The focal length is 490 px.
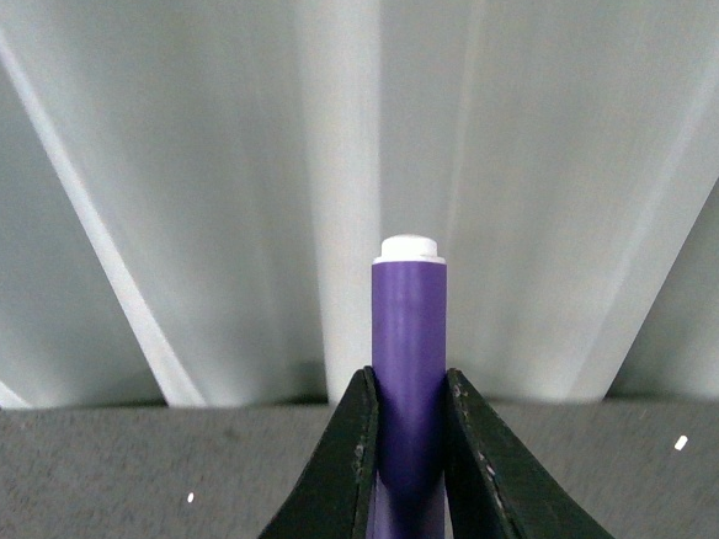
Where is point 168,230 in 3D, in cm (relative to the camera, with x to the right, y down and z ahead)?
(-12.0, -2.4, 30.8)

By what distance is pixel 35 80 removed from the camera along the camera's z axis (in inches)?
8.98

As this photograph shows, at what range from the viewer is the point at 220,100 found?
10.92 inches

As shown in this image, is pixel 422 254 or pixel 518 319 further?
pixel 518 319

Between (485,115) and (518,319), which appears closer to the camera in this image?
(485,115)

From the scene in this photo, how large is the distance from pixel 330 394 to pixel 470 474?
1.075 feet

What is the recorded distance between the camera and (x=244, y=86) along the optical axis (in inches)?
10.38

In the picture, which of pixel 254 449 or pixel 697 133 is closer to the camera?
pixel 697 133

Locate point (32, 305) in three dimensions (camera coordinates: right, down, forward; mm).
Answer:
(-250, 28, 372)

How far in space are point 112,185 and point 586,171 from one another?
10.65 inches

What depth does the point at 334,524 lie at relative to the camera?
0.060 meters

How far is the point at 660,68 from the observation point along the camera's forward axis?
235mm

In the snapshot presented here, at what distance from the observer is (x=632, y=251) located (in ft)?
1.039

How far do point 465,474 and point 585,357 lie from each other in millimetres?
343

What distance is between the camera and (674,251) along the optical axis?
307mm

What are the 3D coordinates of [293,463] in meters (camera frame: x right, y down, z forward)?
(-0.048, 0.140, 0.349)

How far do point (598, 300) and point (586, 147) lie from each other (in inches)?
4.67

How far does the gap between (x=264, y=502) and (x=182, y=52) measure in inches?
11.15

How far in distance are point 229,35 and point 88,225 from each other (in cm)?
13.5

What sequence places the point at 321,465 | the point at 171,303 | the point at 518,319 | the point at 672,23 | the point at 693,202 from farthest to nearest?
the point at 518,319 > the point at 171,303 > the point at 693,202 > the point at 672,23 > the point at 321,465

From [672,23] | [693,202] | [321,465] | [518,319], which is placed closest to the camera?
[321,465]

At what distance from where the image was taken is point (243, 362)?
16.02 inches

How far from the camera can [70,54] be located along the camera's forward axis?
231mm
